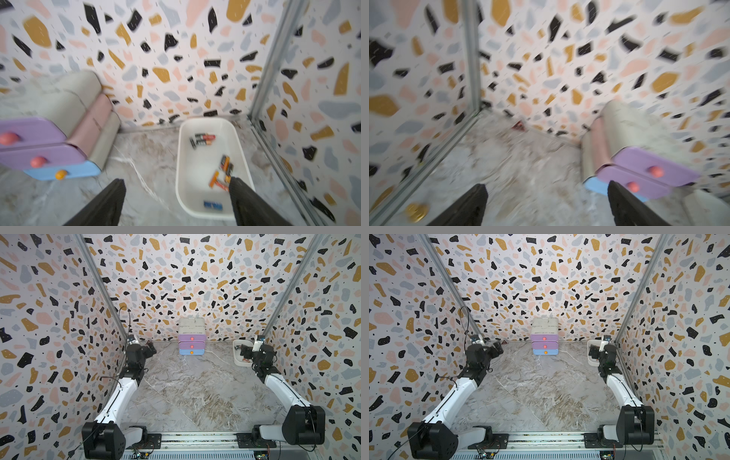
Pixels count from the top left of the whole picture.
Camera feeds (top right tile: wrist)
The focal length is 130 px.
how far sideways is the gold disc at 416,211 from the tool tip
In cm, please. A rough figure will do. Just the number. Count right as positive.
-28
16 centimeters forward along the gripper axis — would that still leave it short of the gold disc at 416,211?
No.
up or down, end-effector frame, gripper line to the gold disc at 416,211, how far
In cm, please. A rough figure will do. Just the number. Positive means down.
+20
